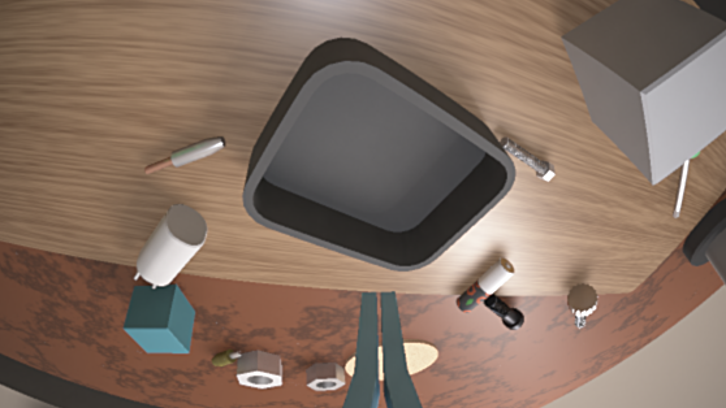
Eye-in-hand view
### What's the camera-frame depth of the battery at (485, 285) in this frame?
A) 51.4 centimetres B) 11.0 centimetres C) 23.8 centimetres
C

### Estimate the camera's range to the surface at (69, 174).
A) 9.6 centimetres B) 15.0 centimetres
B

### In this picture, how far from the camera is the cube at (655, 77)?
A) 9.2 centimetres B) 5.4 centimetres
A

